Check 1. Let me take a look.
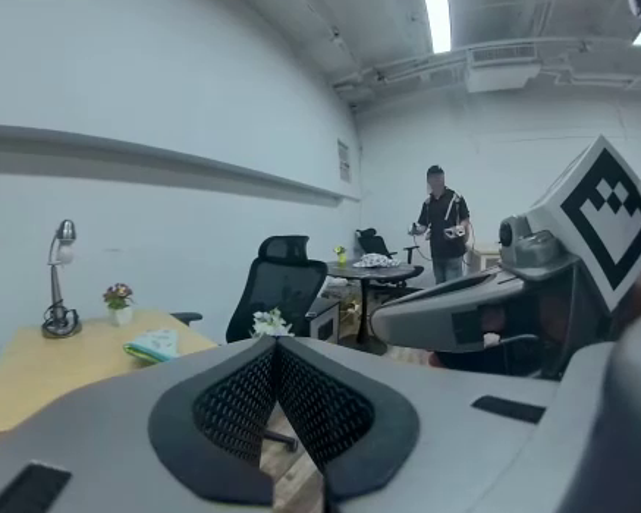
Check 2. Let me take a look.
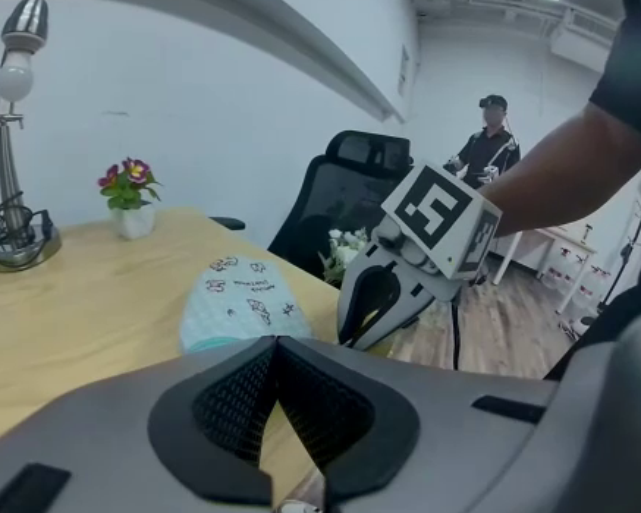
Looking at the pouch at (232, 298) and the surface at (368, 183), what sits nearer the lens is the pouch at (232, 298).
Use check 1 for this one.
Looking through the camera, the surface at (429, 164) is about 2.97 meters away.
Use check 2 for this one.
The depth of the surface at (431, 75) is 2.34 meters.
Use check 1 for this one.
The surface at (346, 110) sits 2.98 meters from the camera.
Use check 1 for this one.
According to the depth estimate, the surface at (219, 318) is 1.37 meters from the camera.
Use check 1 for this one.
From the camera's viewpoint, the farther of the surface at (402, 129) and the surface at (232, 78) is the surface at (402, 129).
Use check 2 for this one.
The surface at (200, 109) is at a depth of 0.60 meters.
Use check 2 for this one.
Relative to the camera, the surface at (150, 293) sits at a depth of 0.24 meters.
